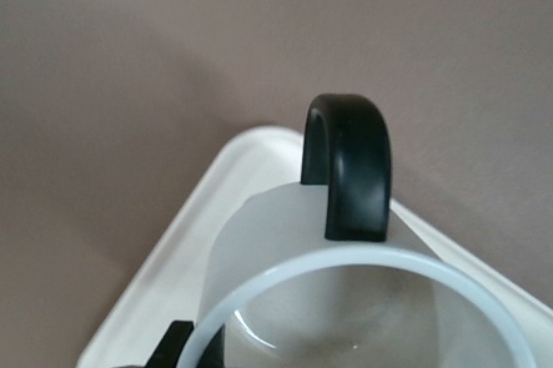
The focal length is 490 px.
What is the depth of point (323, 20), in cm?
26.6
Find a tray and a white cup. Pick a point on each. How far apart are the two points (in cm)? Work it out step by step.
Tray: at (261, 160), depth: about 27.6 cm
White cup: at (377, 324), depth: about 19.4 cm
Gap across the image: about 8.1 cm
Depth gap = 27.6 - 19.4 = 8.2 cm
Total distance = sqrt(gap across the image^2 + depth gap^2) = sqrt(8.1^2 + 8.2^2) = 11.5 cm
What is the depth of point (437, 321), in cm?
16.7
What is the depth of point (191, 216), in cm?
28.2
